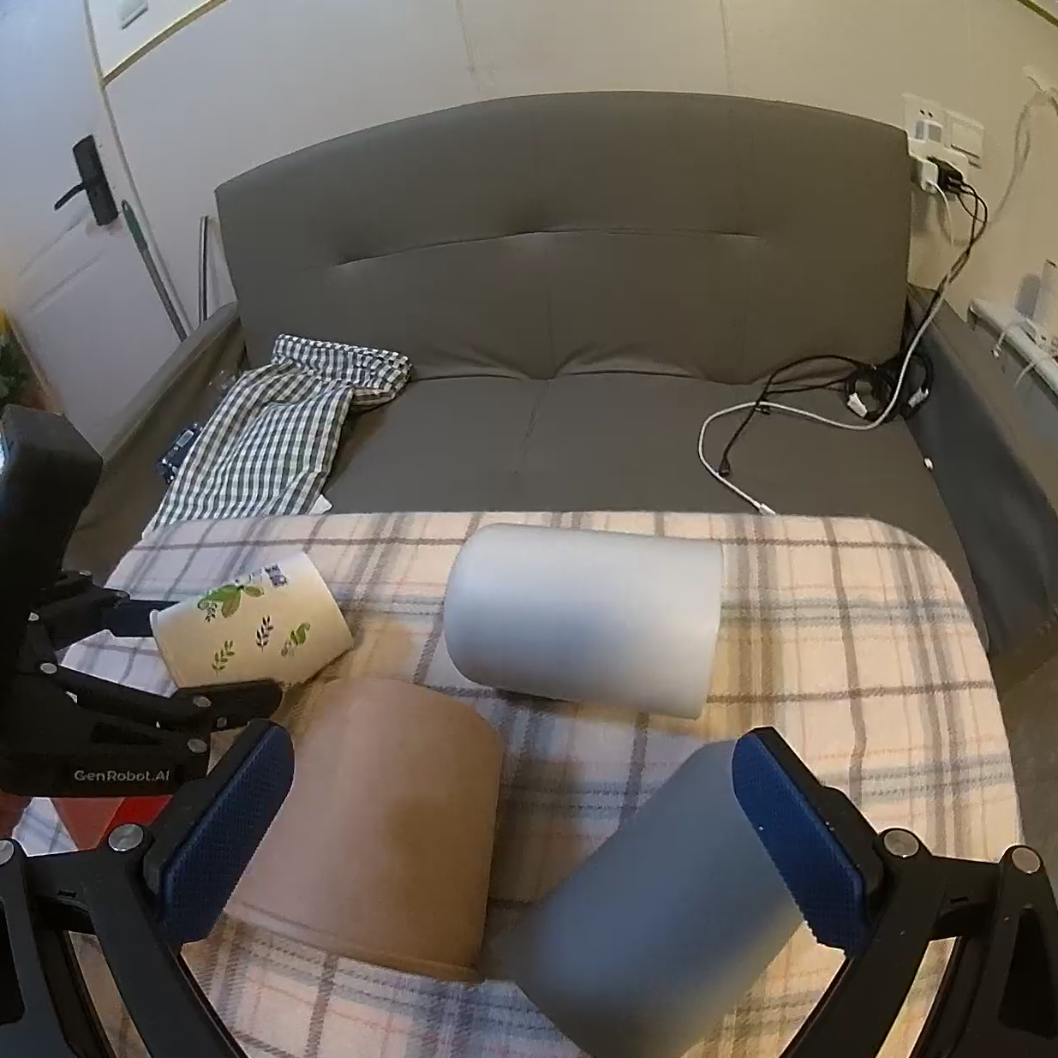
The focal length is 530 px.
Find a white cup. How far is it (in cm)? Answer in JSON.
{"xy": [584, 618], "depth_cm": 18.0}
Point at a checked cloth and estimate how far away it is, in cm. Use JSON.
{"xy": [266, 435], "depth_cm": 68.2}
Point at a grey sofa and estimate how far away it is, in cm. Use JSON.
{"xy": [558, 282], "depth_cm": 68.4}
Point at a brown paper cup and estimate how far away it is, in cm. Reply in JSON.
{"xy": [388, 821], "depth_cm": 13.0}
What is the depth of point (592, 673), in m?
0.184
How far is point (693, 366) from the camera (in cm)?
71.8
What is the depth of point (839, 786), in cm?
17.9
